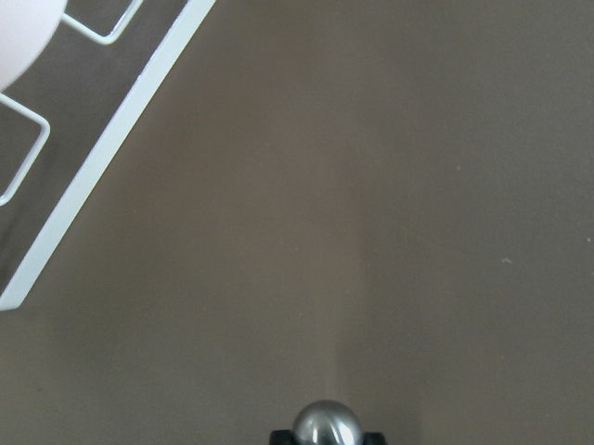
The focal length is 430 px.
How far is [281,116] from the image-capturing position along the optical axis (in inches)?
7.49

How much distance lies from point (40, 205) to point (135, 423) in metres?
0.110

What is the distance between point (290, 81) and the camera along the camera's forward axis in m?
0.191

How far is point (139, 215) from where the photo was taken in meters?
0.198

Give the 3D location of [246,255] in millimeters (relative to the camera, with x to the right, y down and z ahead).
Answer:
(-22, 13, 189)

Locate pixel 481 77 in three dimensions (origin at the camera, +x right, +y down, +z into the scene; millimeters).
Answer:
(76, -61, 179)

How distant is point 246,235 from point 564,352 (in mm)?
137

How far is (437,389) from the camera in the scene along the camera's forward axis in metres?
0.174

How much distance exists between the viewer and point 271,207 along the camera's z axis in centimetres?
18.9

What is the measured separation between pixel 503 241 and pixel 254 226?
0.103 m

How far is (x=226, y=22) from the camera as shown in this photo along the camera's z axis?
19.7cm

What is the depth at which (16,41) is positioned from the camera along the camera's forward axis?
10.7 centimetres

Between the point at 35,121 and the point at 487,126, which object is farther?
the point at 35,121

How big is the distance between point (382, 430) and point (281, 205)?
10.2cm

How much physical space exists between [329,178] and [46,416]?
0.558 ft

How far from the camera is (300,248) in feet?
0.610

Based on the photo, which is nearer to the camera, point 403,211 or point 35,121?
point 403,211

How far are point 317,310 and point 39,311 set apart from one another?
0.432 ft

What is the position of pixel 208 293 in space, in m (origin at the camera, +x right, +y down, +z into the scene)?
(-0.039, 0.030, 0.191)

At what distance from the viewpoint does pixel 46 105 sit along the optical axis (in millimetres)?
206
